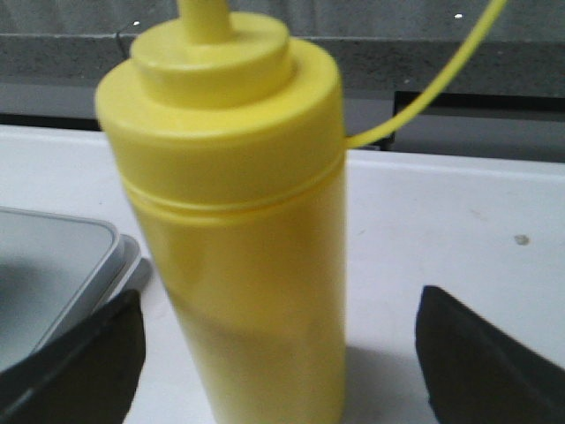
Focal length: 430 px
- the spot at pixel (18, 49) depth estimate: 15.3 in
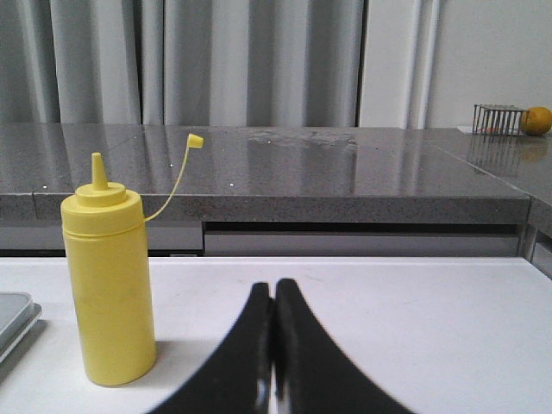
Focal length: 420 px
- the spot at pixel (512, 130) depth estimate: 41.4 in
